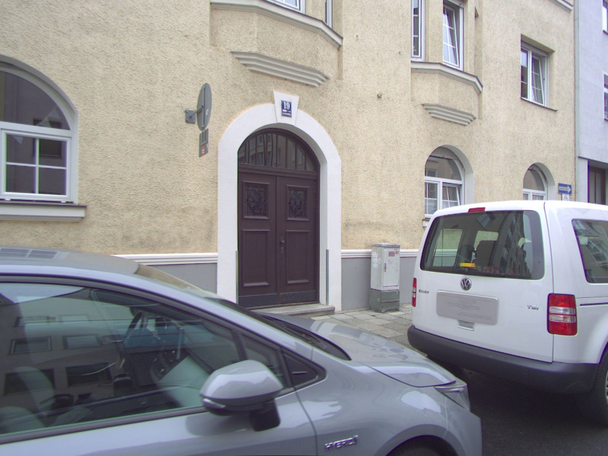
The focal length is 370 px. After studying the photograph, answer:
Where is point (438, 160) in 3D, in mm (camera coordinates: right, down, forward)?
(3877, -1879, 11071)

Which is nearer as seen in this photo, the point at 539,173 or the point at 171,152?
the point at 171,152

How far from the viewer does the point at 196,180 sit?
5383 mm

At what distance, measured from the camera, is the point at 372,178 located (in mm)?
7322

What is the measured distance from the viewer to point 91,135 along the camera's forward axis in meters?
4.61

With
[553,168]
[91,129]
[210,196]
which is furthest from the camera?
[553,168]

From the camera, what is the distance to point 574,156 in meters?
11.8

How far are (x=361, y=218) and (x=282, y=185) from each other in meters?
1.70

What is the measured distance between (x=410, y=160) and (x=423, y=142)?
60 cm

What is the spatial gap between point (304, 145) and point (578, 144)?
9.80m

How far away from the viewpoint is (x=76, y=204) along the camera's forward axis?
4475 millimetres

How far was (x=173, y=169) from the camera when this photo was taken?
17.0 ft

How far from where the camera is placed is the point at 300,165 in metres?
7.78

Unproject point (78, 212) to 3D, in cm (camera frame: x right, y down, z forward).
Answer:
(-281, -18, 451)

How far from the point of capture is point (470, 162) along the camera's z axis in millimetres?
9021

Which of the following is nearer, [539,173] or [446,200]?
[446,200]

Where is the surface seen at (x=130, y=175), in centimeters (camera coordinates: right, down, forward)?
(-231, -67, 487)

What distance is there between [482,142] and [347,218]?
4.63 metres

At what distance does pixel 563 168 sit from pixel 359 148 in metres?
8.08

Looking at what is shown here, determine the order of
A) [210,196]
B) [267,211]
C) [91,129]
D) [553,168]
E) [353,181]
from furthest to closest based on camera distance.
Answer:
[553,168] > [353,181] > [267,211] > [210,196] > [91,129]

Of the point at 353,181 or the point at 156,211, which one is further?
the point at 353,181

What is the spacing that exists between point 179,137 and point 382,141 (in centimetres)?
402

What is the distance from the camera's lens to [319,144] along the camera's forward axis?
659 centimetres
